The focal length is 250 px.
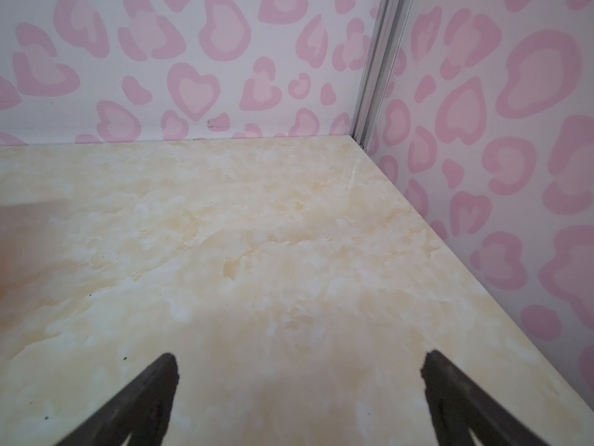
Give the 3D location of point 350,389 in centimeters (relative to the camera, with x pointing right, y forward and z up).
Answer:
(3.7, 17.4, -10.9)

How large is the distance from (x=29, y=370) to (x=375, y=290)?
0.846 feet

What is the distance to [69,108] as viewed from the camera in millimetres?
351

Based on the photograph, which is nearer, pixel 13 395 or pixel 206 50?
pixel 13 395

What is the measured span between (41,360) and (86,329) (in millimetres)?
26

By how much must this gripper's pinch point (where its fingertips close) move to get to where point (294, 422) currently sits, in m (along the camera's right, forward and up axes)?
(-0.002, 0.064, -0.068)

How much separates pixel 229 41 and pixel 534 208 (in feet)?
1.381

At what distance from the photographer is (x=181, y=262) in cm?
23.2

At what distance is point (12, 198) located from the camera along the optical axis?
26.4 centimetres

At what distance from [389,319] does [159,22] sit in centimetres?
42.3

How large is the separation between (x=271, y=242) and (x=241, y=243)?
0.030 metres

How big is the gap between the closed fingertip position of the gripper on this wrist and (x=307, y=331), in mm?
110

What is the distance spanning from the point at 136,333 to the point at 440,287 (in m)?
0.267

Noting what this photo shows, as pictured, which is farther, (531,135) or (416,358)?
(531,135)

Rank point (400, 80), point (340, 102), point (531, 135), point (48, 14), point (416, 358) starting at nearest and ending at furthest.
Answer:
point (416, 358) → point (531, 135) → point (48, 14) → point (400, 80) → point (340, 102)

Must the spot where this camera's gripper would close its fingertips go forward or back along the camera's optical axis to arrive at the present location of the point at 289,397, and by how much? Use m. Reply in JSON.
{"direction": "forward", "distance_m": 0.073}

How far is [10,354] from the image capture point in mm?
167

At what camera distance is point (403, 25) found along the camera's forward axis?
1.238ft

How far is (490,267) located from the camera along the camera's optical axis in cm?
30.3

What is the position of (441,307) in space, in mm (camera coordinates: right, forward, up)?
(132, 228, -73)

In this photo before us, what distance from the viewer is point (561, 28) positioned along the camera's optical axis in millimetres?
220

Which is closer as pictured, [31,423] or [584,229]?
[31,423]

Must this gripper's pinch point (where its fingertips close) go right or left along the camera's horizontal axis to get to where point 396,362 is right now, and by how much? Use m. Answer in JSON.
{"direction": "right", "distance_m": 0.076}

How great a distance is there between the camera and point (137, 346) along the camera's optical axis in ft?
0.586

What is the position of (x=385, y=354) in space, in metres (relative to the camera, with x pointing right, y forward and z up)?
(0.069, 0.193, -0.096)

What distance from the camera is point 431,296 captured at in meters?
0.235

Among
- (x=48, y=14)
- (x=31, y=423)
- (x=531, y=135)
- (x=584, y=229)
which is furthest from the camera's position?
(x=48, y=14)
